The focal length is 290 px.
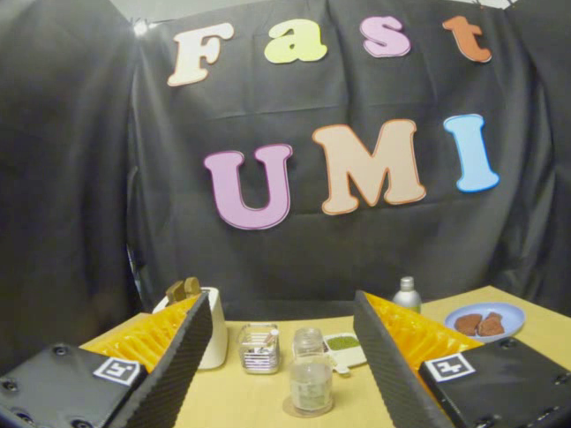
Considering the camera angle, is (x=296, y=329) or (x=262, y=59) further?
(x=262, y=59)

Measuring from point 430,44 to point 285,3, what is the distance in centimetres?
63.8

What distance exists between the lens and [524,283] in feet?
2.429

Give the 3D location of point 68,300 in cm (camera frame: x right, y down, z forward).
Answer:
(-57.9, 28.8, 58.2)

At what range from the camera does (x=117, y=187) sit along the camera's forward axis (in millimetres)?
862

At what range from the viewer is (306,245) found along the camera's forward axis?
88.7 cm

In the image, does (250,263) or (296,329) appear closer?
(296,329)

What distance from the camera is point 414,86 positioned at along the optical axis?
842mm

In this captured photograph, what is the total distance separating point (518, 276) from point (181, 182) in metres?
1.261

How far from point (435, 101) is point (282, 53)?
592 millimetres

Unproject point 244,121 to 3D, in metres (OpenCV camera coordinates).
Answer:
(-0.138, -0.354, 0.916)

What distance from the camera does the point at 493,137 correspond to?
2.591ft

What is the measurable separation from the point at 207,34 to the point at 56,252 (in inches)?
42.48

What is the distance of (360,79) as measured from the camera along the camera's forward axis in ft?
2.855

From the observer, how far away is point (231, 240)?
92.2cm

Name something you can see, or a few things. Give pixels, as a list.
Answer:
- round coaster [291,411]
- small clear bottle [311,381]

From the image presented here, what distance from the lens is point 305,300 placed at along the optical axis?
0.889 meters
